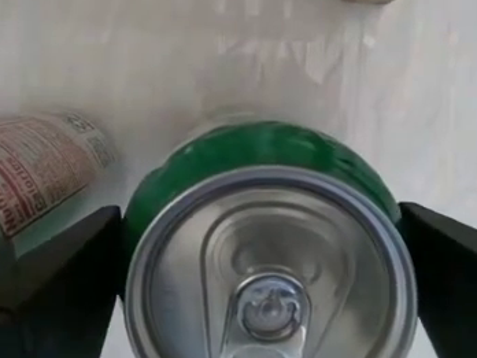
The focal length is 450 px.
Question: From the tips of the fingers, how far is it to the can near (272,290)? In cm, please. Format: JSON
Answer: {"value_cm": 2.8}

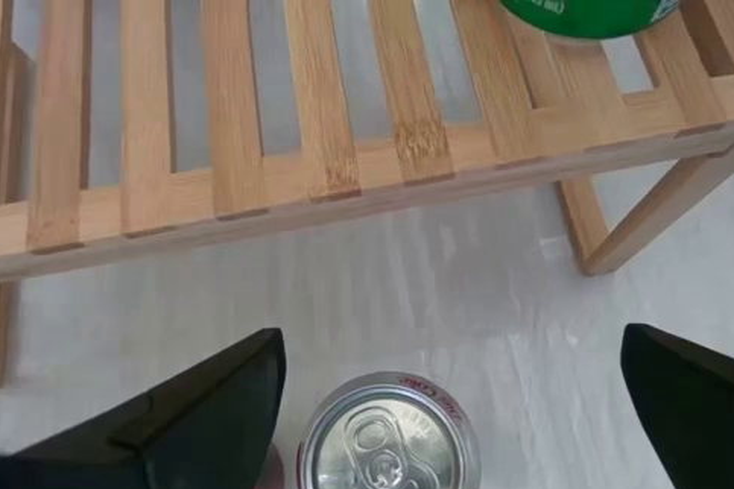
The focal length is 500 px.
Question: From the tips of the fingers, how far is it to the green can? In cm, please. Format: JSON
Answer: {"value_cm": 10.6}

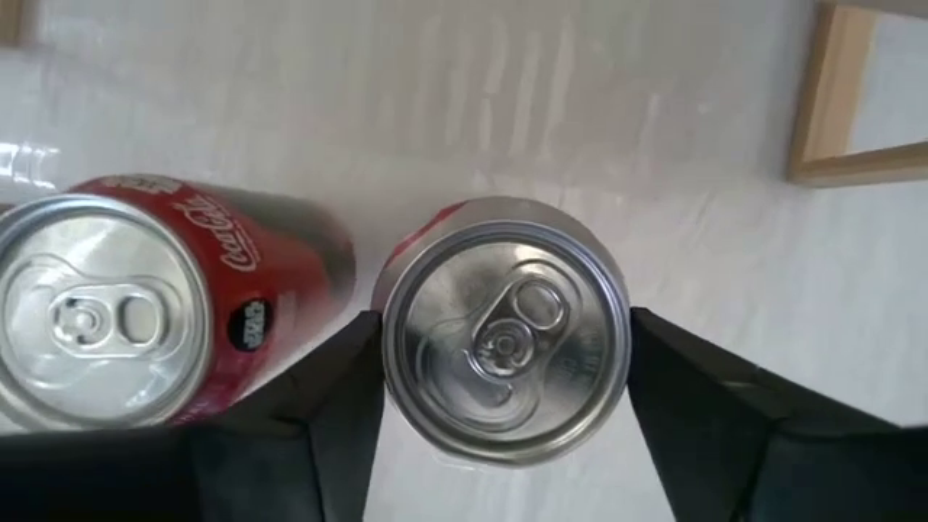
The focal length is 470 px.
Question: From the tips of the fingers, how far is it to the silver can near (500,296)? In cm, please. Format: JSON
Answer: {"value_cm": 1.4}

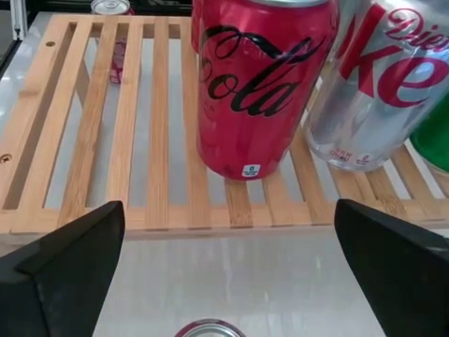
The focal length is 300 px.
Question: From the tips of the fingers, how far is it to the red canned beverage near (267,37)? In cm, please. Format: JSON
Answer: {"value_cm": 7.5}

